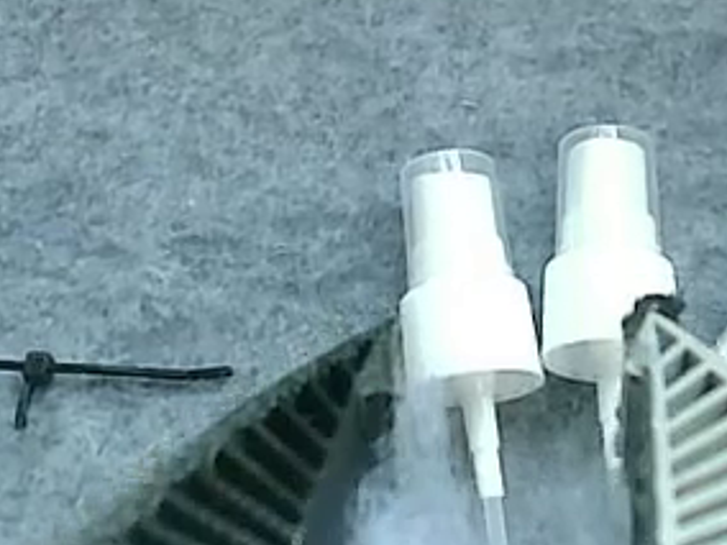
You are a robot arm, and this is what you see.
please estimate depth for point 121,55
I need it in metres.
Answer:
0.233 m
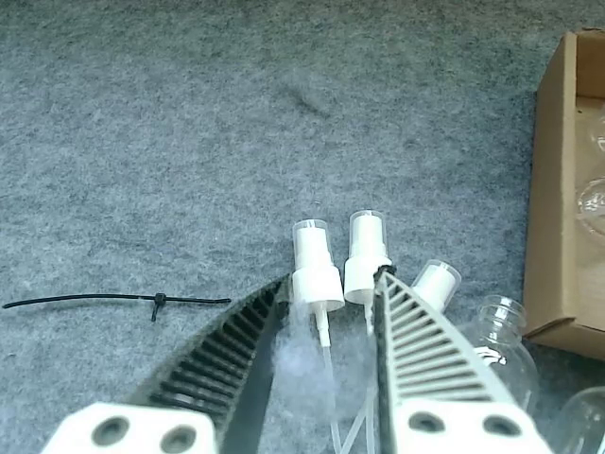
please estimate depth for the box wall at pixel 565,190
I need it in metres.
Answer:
0.176 m
